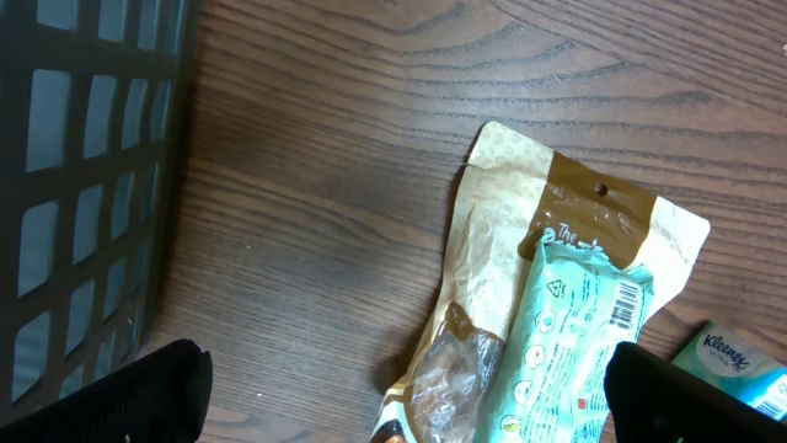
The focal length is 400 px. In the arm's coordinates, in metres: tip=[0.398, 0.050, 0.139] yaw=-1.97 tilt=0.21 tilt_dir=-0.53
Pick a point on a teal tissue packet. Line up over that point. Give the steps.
Teal tissue packet: pixel (585, 302)
Spot straight below the gripper: (387, 219)
Error right in the image: about 0.104 m
Error up in the image: about -0.034 m
Image right, in the arm's axes = (cos(yaw), sin(yaw)) = (cos(-1.97), sin(-1.97)) = (-0.389, -0.921)
Image up, in the arm's axes = (-sin(yaw), cos(yaw)) = (0.921, -0.389)
Move = error right * image right + error up * image up = 0.104 * (-0.389, -0.921) + (-0.034) * (0.921, -0.389) = (-0.072, -0.083) m
New position = tip + move = (0.398, 0.050) + (-0.072, -0.083) = (0.326, -0.033) m
Distance to move = sqrt((-0.072)^2 + (-0.083)^2) = 0.110 m
Lined up before moving (within 0.02 m)? 0.110 >= 0.02, so no
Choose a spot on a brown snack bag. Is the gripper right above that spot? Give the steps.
Brown snack bag: pixel (529, 192)
Spot straight below the gripper: (387, 219)
Error right in the image: about 0.077 m
Error up in the image: about 0.019 m
Image right, in the arm's axes = (cos(yaw), sin(yaw)) = (cos(-1.97), sin(-1.97)) = (-0.389, -0.921)
Image up, in the arm's axes = (-sin(yaw), cos(yaw)) = (0.921, -0.389)
Move = error right * image right + error up * image up = 0.077 * (-0.389, -0.921) + 0.019 * (0.921, -0.389) = (-0.012, -0.078) m
New position = tip + move = (0.398, 0.050) + (-0.012, -0.078) = (0.386, -0.028) m
Distance to move = sqrt((-0.012)^2 + (-0.078)^2) = 0.079 m
Lined up (within 0.02 m)? 0.079 >= 0.02, so no
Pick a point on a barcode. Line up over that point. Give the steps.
Barcode: pixel (627, 302)
Spot straight below the gripper: (387, 219)
Error right in the image: about 0.130 m
Error up in the image: about -0.038 m
Image right, in the arm's axes = (cos(yaw), sin(yaw)) = (cos(-1.97), sin(-1.97)) = (-0.389, -0.921)
Image up, in the arm's axes = (-sin(yaw), cos(yaw)) = (0.921, -0.389)
Move = error right * image right + error up * image up = 0.130 * (-0.389, -0.921) + (-0.038) * (0.921, -0.389) = (-0.086, -0.105) m
New position = tip + move = (0.398, 0.050) + (-0.086, -0.105) = (0.312, -0.055) m
Distance to move = sqrt((-0.086)^2 + (-0.105)^2) = 0.136 m
Lined up before moving (within 0.02 m)? 0.136 >= 0.02, so no
